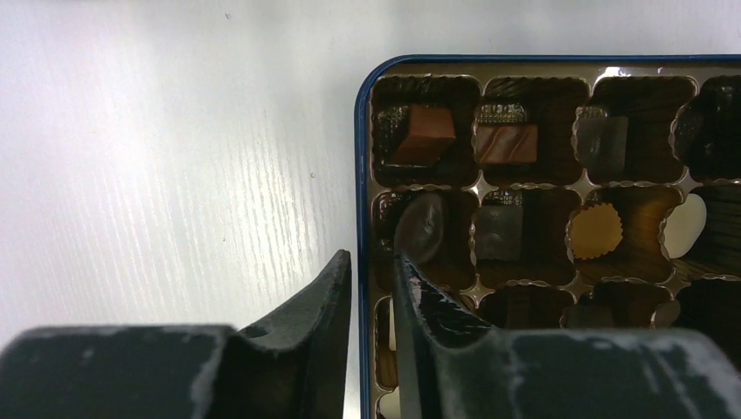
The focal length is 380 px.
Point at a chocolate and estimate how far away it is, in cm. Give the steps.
Pixel: (431, 134)
Endpoints: (416, 165), (438, 107)
Apparent span = √((438 − 416)² + (165 − 107)²) = 62 px
Physical span ≈ 2.7 cm
Distance from the camera = focal length × physical span ÷ apparent span = 380 × 2.7 ÷ 62 = 16.5 cm
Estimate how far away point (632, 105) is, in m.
0.167
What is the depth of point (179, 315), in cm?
20.2
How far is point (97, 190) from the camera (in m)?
0.190
